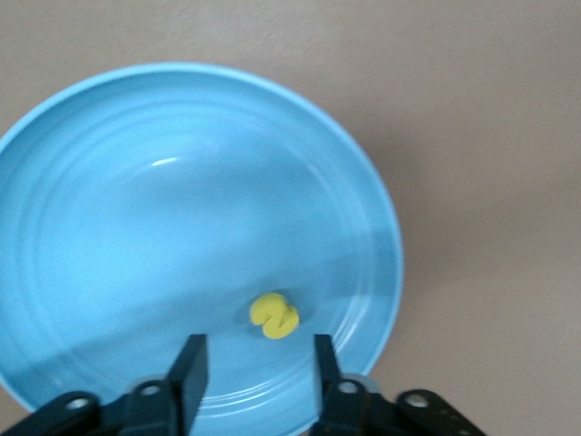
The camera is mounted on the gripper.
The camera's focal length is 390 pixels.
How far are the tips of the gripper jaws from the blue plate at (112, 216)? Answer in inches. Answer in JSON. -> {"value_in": 3.7}
